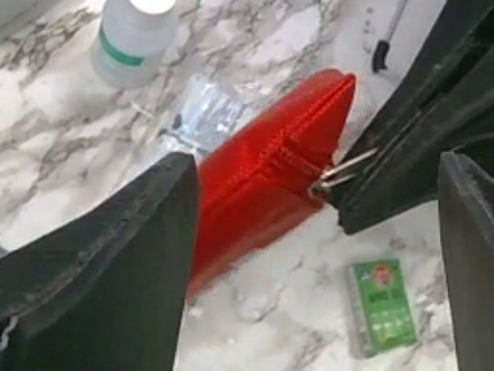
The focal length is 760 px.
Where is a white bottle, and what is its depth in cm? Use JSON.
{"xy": [135, 29], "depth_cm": 43.9}
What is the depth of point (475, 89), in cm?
20.0
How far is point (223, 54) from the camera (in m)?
0.542
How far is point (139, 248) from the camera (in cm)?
10.7
